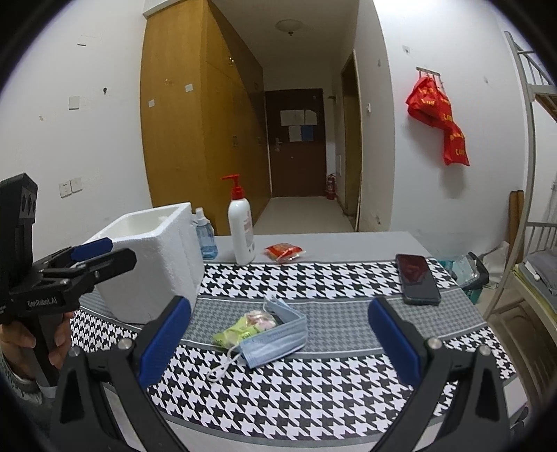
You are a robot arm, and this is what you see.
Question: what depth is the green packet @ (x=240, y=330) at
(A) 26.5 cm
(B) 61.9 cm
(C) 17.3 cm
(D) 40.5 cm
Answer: A

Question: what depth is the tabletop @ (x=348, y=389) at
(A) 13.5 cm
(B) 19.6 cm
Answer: B

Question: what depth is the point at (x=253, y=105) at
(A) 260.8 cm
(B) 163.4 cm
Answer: A

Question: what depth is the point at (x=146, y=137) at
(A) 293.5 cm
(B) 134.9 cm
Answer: B

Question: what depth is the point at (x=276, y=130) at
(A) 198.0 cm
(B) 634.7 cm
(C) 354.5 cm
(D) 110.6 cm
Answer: C

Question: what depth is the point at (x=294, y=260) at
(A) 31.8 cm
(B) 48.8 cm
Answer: B

